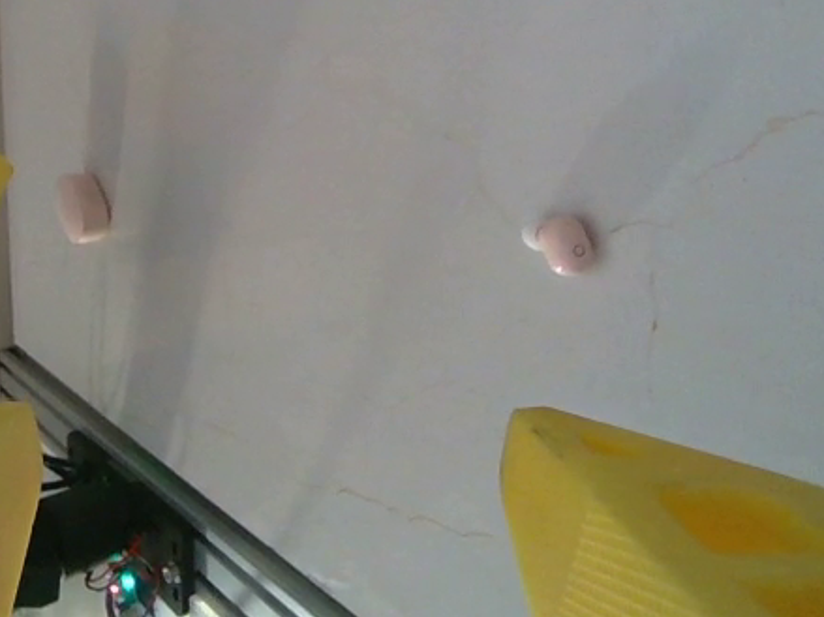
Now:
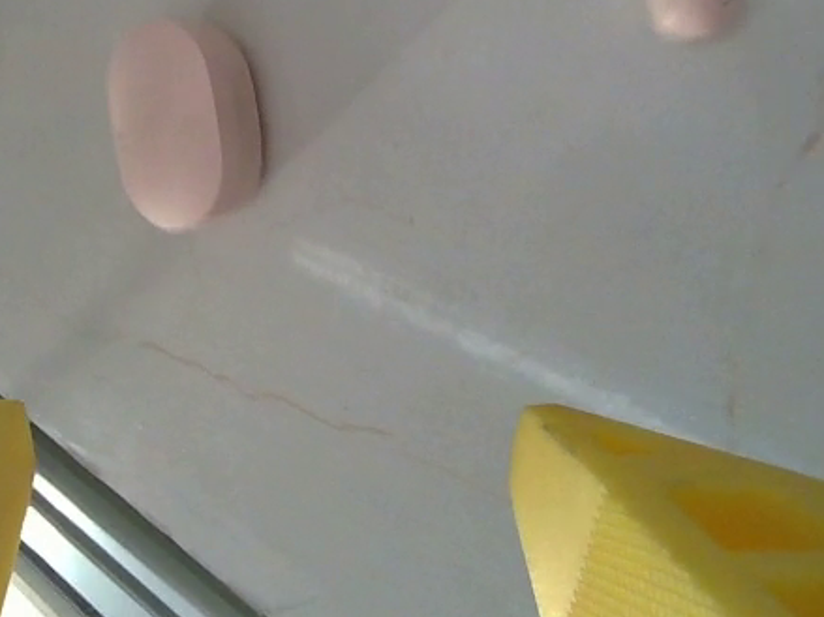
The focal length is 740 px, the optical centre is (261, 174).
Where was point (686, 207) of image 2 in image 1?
[604, 369]
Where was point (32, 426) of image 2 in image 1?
[285, 562]
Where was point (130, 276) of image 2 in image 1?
[326, 444]
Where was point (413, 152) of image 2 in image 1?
[463, 349]
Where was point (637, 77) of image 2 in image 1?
[560, 297]
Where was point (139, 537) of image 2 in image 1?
out of view
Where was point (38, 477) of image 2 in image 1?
[292, 600]
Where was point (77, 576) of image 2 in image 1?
out of view
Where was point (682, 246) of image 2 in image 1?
[609, 393]
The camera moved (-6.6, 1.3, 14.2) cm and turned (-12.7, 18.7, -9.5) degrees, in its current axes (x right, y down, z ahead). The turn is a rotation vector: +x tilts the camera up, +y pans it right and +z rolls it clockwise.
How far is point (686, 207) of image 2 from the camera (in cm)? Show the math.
Match in image 1: (604, 369)
Lens distortion: small
Corrected for the turn = (604, 369) rotated by (12.7, -18.7, 9.5) degrees = (315, 220)
Disparity in x = 315 - 686 = -371 px
Pixels from centre = 315 - 261 = 54 px
Depth = (focal length × move right - pixels from centre × move ahead) / disparity = (740 × (-6.6) - 54 × 14.2) / (-371) = (-4884 - 766.8) / (-371) = -5650.8 / (-371) = 15.2 cm
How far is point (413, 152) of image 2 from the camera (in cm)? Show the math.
Match in image 1: (463, 349)
Lens distortion: small
Corrected for the turn = (463, 349) rotated by (12.7, -18.7, 9.5) degrees = (198, 188)
Disparity in x = 198 - 413 = -215 px
Pixels from centre = 198 - 261 = -63 px
Depth = (focal length × move right - pixels from centre × move ahead) / disparity = (740 × (-6.6) - (-63) × 14.2) / (-215) = (-4884 - (-894.6)) / (-215) = -3989.4 / (-215) = 18.6 cm
